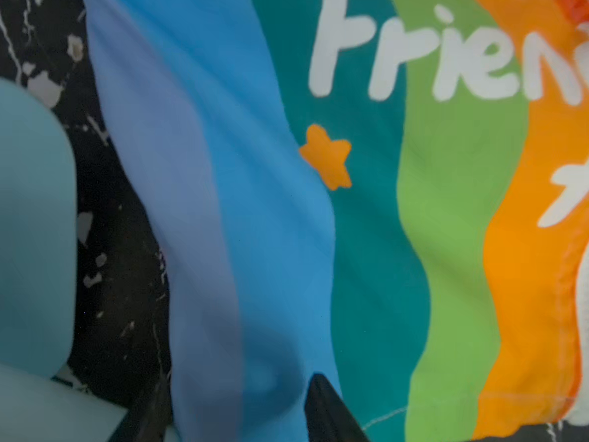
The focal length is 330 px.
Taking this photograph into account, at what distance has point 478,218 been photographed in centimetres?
13.5

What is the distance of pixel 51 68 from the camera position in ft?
0.329

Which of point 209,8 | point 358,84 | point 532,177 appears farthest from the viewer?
point 532,177

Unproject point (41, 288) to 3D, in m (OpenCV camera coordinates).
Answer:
(-0.083, 0.021, 0.099)

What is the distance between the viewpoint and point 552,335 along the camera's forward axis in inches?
5.82

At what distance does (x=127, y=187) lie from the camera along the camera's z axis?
111 millimetres

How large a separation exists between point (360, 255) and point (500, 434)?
0.319 feet

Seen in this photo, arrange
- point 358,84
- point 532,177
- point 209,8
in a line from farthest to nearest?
point 532,177 → point 358,84 → point 209,8

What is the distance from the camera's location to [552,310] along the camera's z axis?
147mm

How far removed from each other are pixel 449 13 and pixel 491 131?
0.043 m

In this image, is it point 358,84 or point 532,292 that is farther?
point 532,292

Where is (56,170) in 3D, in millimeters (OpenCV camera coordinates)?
(-72, -14, 90)

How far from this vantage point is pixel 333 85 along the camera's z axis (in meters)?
0.115

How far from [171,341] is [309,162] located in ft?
0.231

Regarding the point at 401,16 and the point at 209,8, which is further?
the point at 401,16

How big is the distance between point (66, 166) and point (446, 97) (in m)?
0.130

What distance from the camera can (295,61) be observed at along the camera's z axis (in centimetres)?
11.0

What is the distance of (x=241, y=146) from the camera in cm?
10.0

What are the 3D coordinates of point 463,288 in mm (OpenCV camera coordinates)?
(60, 23, 135)

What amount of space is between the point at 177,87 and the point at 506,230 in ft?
0.419

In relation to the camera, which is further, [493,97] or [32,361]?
[493,97]

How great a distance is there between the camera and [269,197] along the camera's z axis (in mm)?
104
